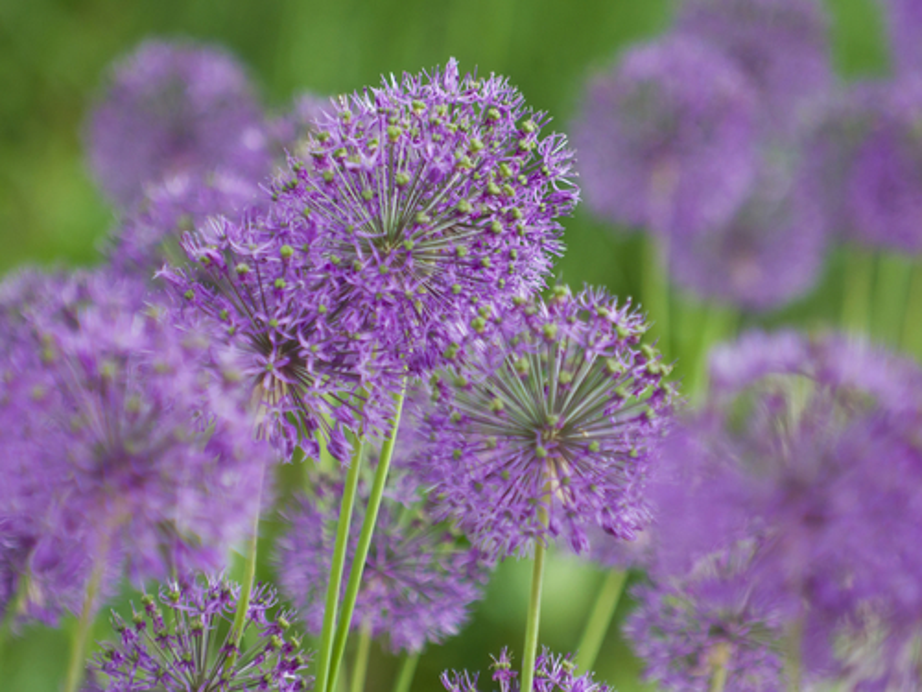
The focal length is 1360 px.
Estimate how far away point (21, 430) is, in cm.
35.6
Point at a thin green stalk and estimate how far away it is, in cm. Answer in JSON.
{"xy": [248, 576], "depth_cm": 40.7}
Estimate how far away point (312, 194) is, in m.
0.432
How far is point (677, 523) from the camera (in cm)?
38.7
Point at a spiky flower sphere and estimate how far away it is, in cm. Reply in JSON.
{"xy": [430, 207], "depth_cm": 43.8}
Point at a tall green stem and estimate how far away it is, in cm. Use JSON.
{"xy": [600, 619], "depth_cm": 63.5}
